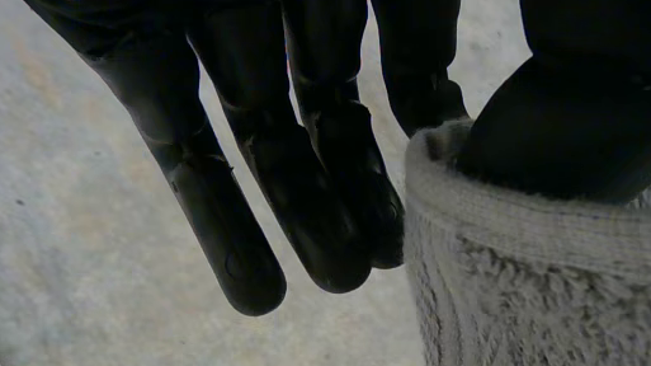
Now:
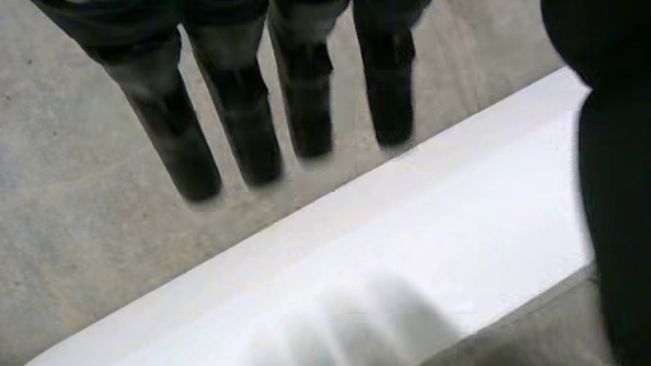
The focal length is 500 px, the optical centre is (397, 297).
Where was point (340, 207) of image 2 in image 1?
out of view
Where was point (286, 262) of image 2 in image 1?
out of view
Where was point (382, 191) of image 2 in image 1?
out of view
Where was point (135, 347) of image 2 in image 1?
out of view
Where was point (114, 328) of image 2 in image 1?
out of view
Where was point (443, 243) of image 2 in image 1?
out of view
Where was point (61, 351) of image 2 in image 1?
out of view
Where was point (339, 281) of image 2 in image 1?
out of view
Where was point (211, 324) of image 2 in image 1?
out of view
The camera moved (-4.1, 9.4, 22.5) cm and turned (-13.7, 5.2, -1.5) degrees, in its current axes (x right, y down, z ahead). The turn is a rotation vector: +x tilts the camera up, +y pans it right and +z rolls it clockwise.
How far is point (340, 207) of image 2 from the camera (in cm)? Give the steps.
Same point in image 1: out of view, so can't triangulate
Depth by eye: about 46.6 cm
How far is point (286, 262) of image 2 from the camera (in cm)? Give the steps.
Same point in image 1: out of view, so can't triangulate
Depth by eye: about 39.5 cm
